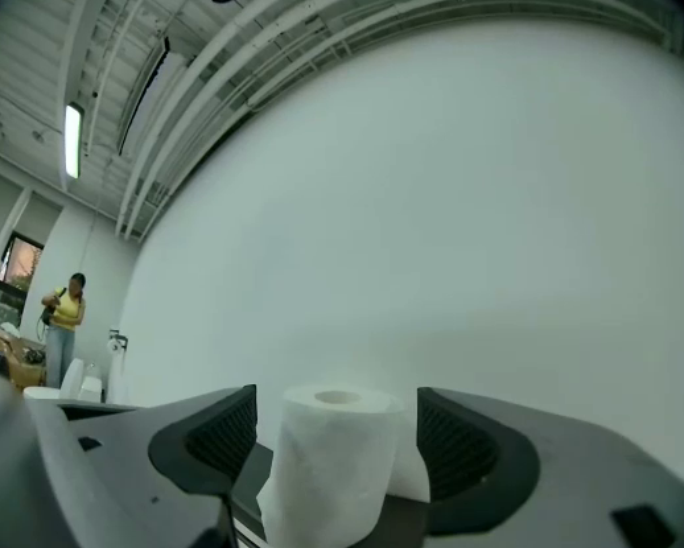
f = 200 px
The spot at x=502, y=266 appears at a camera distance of 180 millimetres.
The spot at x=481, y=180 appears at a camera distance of 223 millimetres.
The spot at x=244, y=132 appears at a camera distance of 1136 millimetres.
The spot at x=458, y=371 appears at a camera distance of 163 millimetres.
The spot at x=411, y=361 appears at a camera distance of 188 millimetres.
